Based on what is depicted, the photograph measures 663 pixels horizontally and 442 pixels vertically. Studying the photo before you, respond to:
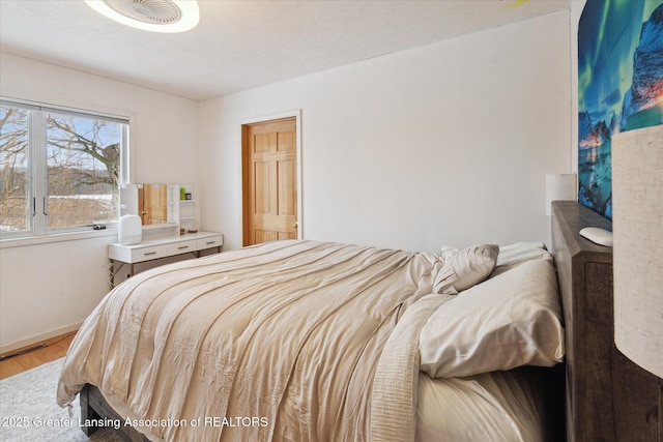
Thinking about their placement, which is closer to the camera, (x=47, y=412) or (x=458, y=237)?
(x=47, y=412)

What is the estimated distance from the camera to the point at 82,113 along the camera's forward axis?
3.38 m

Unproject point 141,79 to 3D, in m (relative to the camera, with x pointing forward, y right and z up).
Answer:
(3.58, -2.07, 1.55)

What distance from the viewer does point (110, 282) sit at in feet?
12.0

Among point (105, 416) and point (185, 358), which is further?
point (105, 416)

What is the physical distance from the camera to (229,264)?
7.22 feet

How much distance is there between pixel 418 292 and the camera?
1.59m

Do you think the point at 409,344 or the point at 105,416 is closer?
the point at 409,344

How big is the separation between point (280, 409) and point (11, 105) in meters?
3.63

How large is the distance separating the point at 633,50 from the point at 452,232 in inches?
75.2

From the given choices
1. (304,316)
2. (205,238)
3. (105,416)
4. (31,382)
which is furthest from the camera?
(205,238)

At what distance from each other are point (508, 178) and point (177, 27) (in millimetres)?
2587

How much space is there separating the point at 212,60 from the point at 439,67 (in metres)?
2.08

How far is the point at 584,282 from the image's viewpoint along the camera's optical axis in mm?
635

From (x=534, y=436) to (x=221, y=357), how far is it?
1044 millimetres

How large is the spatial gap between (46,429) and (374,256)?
225 centimetres

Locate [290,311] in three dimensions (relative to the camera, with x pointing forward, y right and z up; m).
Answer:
(1.41, -0.17, -0.39)

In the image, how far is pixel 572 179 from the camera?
2.00m

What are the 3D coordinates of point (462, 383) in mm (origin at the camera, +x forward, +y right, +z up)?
(938, 374, -464)

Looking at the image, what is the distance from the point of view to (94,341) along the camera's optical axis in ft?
5.85

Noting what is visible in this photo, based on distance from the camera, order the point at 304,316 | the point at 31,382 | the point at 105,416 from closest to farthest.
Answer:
the point at 304,316 < the point at 105,416 < the point at 31,382

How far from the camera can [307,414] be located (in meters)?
1.05

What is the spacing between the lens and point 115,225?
12.2 ft
